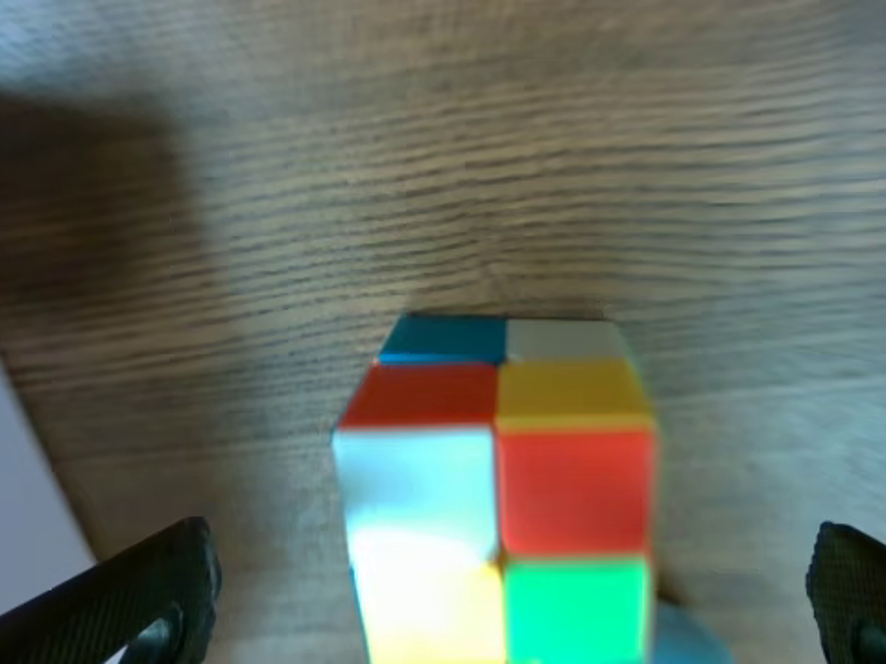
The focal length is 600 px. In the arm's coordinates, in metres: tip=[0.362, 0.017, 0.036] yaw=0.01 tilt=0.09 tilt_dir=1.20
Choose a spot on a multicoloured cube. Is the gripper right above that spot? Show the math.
Multicoloured cube: pixel (493, 441)
Where the gripper would land: (517, 548)
Gap right in the image ≈ -0.004 m
Gap up in the image ≈ 0.018 m
Image right, in the arm's axes = (cos(yaw), sin(yaw)) = (cos(0.01), sin(0.01)) = (1.000, 0.010)
Image up, in the arm's axes = (-sin(yaw), cos(yaw)) = (-0.010, 1.000)
Move = gap right * image right + gap up * image up = -0.004 * (1.000, 0.010) + 0.018 * (-0.010, 1.000) = (-0.004, 0.018) m
Target = tip + move = (0.362, 0.017) + (-0.004, 0.018) = (0.358, 0.035) m
Length of the move = sqrt((-0.004)^2 + 0.018^2) = 0.018 m
Lined up (within 0.02 m)? 0.018 < 0.02, so yes
